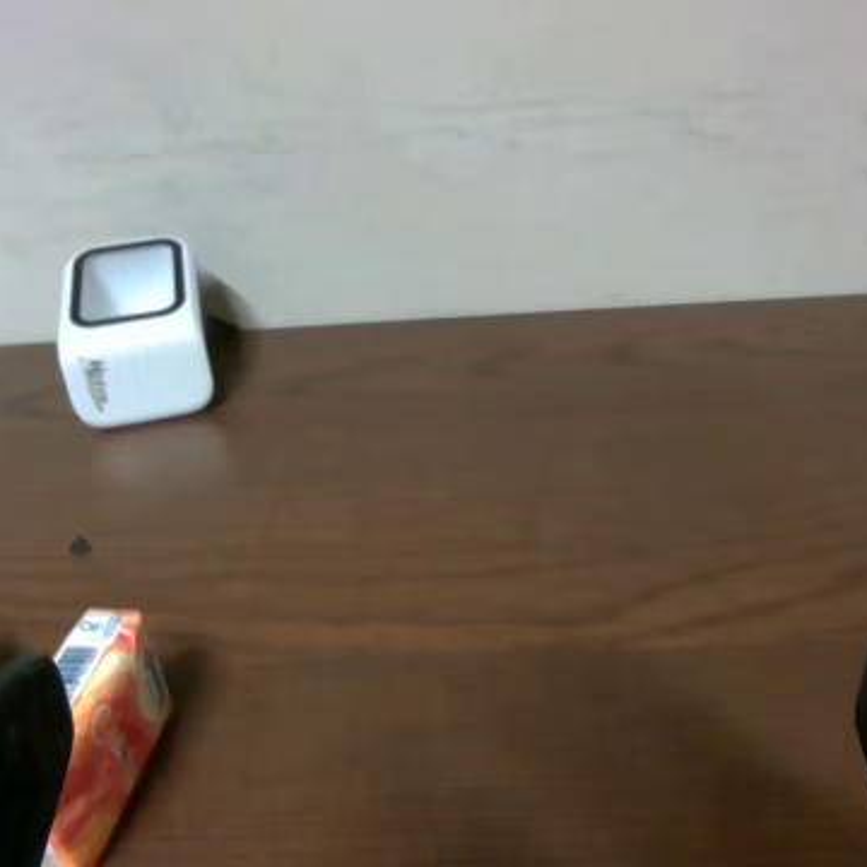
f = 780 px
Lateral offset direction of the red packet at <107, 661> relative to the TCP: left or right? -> left
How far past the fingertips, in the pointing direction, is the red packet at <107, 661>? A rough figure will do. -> 13 cm
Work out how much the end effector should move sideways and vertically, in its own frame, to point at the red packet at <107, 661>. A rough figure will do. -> 11 cm left, 10 cm down
